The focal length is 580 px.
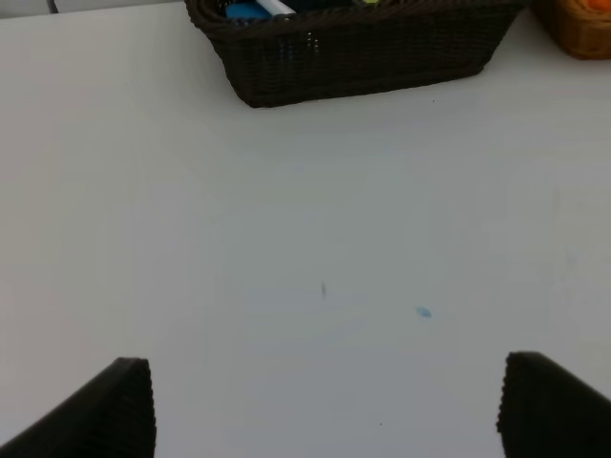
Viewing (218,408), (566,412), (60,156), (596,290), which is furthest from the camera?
(60,156)

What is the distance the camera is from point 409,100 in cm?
54.0

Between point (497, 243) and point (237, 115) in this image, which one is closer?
point (497, 243)

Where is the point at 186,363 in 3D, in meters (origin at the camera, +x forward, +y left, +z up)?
(0.377, 0.080, -0.085)

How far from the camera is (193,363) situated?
37.7 centimetres

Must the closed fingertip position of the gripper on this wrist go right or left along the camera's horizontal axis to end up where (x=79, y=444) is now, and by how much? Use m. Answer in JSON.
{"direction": "left", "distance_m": 0.039}

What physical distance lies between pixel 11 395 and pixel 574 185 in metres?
0.44

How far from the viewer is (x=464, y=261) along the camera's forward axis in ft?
1.41

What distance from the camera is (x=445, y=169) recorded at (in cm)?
48.8

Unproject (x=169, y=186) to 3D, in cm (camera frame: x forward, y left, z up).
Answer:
(46.9, 11.4, 3.6)

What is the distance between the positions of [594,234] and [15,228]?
1.441 ft

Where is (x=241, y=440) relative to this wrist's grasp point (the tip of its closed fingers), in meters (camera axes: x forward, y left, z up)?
(0.224, 0.045, -0.094)

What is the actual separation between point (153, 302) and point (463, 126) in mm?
308

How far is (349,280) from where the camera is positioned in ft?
1.37

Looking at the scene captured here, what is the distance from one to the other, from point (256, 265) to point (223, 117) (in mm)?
164

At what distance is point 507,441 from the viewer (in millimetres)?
120

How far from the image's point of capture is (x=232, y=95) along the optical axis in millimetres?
538

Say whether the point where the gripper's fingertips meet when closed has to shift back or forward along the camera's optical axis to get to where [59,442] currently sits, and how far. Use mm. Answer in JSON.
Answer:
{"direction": "back", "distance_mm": 37}

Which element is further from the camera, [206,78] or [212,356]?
[206,78]

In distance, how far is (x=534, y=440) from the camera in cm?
10.7

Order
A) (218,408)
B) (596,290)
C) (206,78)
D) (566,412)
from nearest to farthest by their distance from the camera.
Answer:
(566,412) < (218,408) < (596,290) < (206,78)

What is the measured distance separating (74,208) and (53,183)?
3.4 centimetres

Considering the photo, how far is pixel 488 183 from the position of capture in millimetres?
479

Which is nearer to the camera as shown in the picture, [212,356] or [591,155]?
[212,356]

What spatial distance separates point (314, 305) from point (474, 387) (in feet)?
0.38

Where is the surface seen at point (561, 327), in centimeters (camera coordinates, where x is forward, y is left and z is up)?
(40.0, -17.2, -6.6)

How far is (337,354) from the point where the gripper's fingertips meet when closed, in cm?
26.5
